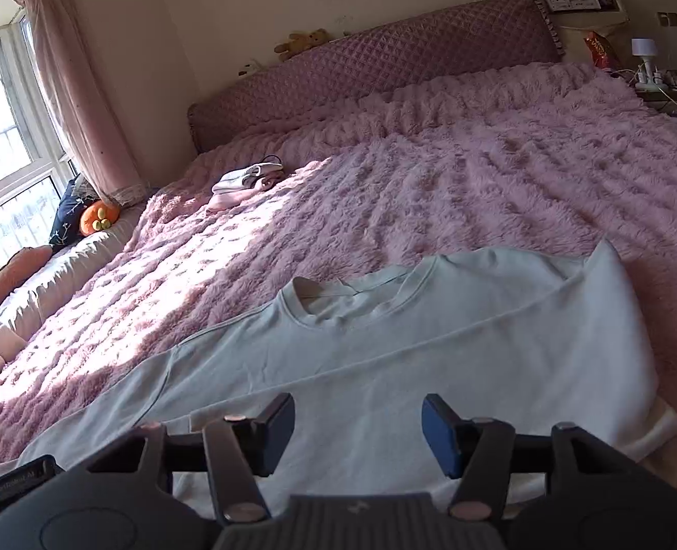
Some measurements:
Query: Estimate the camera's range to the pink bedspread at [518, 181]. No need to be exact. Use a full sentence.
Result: The camera's distance to the pink bedspread at [518, 181] comes out to 0.52 meters.
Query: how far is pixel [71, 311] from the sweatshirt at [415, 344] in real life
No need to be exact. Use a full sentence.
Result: As the crow flies, the sweatshirt at [415, 344] to pixel [71, 311] is 1.11 meters.
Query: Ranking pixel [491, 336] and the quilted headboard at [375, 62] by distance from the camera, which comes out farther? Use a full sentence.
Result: Of pixel [491, 336] and the quilted headboard at [375, 62], the one sitting further away is the quilted headboard at [375, 62].
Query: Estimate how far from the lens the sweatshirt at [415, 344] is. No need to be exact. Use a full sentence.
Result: Along the camera's viewing axis, the sweatshirt at [415, 344] is 0.31 meters out.
